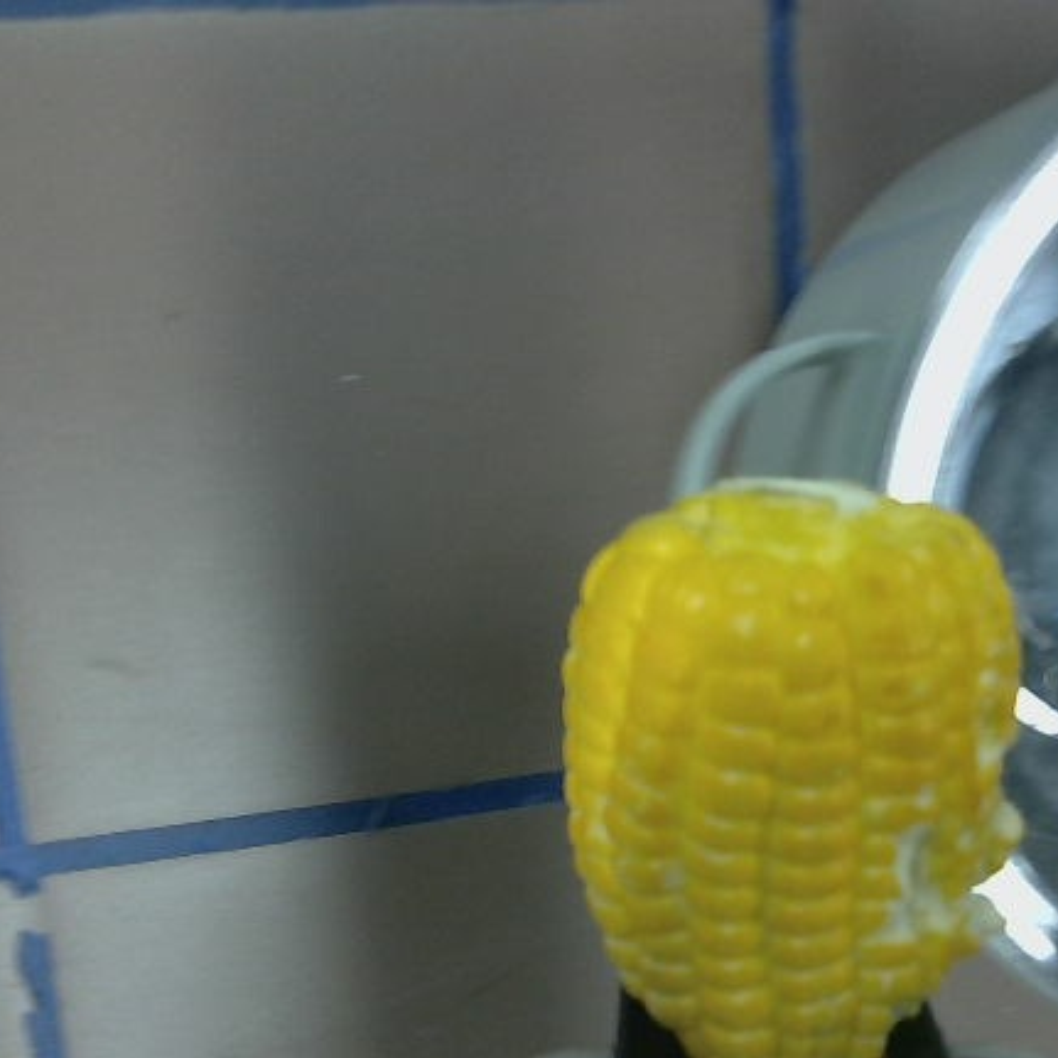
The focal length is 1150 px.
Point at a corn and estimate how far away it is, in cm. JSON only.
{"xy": [794, 664], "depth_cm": 11.4}
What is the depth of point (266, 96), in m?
0.32
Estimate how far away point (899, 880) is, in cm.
12.3
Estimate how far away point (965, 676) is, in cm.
12.1
